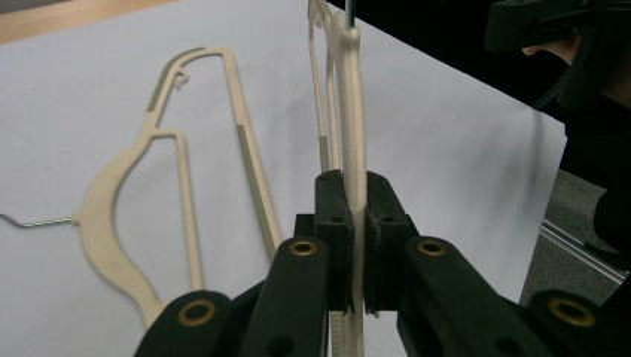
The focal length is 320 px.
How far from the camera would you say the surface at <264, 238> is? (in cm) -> 23.2 cm
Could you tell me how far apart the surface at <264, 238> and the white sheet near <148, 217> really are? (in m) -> 0.083 m
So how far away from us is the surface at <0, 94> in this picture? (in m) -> 0.270 m
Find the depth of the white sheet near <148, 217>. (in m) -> 0.227 m
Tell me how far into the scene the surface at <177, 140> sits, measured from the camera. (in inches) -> 10.7 in
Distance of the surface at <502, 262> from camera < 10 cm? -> no
